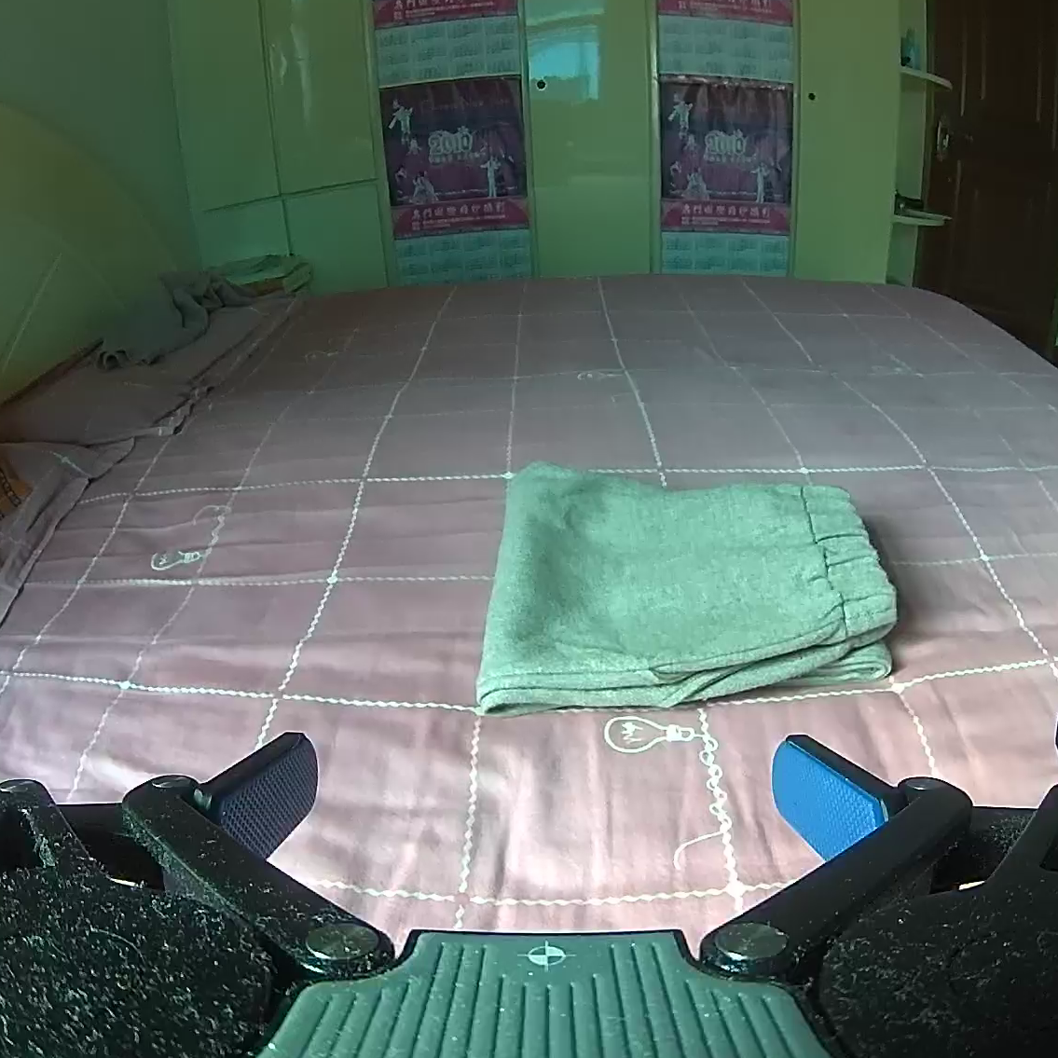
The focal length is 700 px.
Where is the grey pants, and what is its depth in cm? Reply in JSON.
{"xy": [679, 582], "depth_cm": 52.2}
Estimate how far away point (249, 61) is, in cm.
142.6
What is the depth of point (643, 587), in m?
0.53
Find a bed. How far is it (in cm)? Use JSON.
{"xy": [874, 377], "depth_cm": 90.7}
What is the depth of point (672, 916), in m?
0.34
